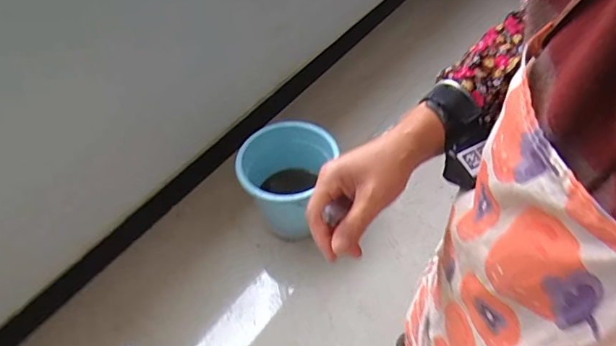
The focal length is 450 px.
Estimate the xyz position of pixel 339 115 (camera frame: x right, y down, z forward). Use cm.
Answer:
(14.3, -26.8, 205.3)

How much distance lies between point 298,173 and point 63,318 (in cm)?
92.3

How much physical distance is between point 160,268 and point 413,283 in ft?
2.946

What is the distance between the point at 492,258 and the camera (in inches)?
11.39

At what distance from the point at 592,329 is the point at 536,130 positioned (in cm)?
10.1

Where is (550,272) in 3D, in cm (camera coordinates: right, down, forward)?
(12.6, 5.2, 24.1)

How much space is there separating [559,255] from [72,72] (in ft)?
3.666

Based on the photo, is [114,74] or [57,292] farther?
[57,292]

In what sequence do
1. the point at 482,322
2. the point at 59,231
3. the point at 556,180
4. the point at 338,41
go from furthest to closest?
the point at 338,41 → the point at 59,231 → the point at 482,322 → the point at 556,180

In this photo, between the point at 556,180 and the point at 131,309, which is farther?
the point at 131,309

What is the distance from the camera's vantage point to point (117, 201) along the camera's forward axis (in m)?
1.479

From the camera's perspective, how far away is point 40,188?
1.299 metres

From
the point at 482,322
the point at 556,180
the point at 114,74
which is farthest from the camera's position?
the point at 114,74

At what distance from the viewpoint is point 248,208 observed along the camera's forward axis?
1747 mm

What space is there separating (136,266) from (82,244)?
21.0 cm

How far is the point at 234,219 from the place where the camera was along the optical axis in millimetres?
1735

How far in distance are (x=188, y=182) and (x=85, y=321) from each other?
0.582 m

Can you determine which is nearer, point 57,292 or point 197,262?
point 57,292

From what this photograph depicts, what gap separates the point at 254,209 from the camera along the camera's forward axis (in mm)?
1753

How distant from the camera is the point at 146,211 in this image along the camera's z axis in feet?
5.175

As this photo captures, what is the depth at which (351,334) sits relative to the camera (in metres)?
1.323

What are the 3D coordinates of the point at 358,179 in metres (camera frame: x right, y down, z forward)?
(0.044, 0.005, 0.395)

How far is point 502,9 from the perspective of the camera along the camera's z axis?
2311 mm
